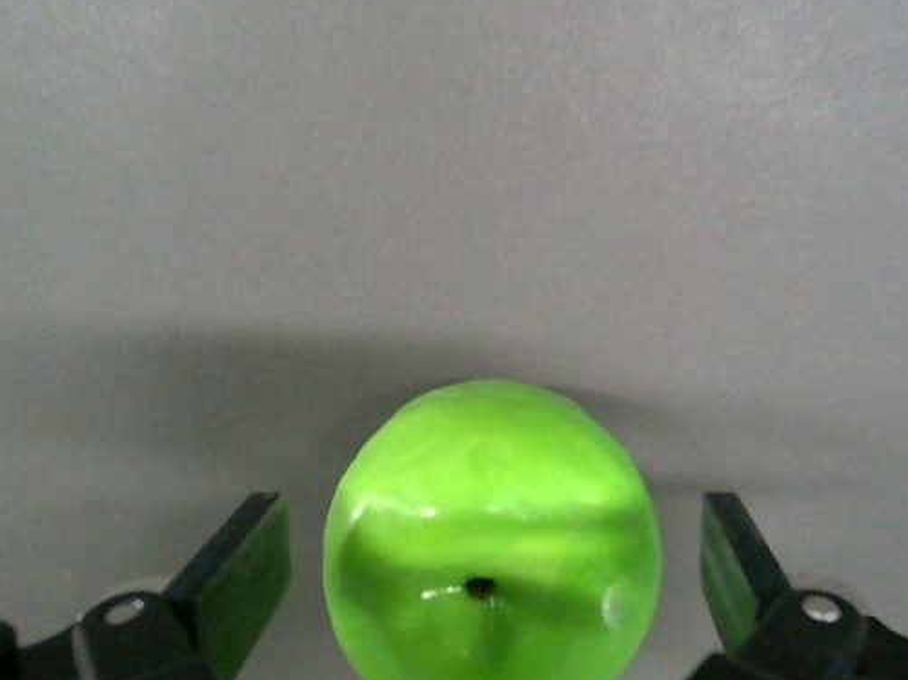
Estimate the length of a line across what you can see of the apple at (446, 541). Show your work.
Actual span ≈ 7.5 cm
Endpoints: (324, 541), (659, 541)
Apparent span = 659 − 324 = 335 px
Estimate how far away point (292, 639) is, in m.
0.215
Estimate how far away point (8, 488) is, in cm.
21.0
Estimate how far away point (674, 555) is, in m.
0.215
